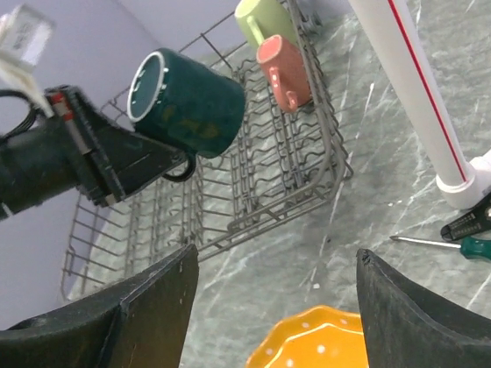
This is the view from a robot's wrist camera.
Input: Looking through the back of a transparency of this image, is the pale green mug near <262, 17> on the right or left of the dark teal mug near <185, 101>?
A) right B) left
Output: B
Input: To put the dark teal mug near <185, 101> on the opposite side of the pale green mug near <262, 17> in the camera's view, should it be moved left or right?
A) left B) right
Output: B
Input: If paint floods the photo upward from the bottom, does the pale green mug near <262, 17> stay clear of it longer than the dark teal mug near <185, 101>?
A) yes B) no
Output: A
